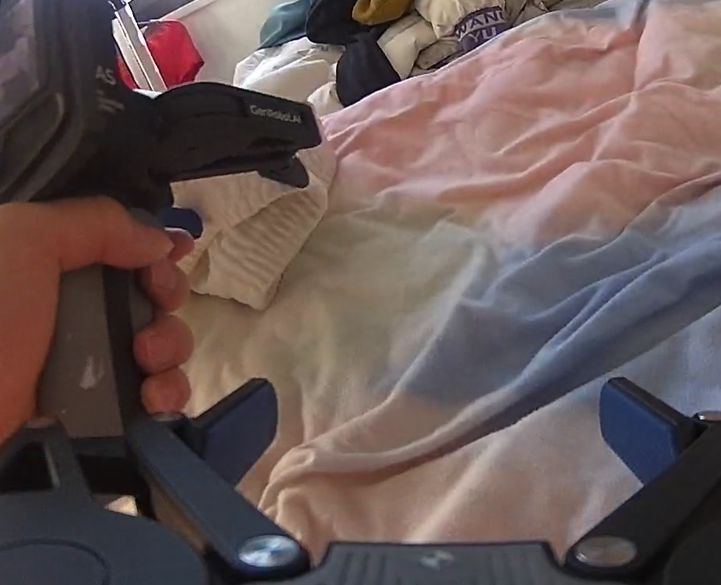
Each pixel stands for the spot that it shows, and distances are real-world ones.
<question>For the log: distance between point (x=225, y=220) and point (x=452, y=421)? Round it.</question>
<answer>approximately 19 centimeters</answer>
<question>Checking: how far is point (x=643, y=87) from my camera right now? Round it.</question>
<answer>approximately 40 centimeters</answer>
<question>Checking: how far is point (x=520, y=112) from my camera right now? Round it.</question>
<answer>approximately 43 centimeters</answer>
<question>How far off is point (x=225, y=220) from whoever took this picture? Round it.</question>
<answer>approximately 35 centimeters</answer>
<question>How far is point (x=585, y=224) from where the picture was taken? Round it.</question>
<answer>approximately 31 centimeters</answer>
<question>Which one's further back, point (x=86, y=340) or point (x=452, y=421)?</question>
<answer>point (x=452, y=421)</answer>
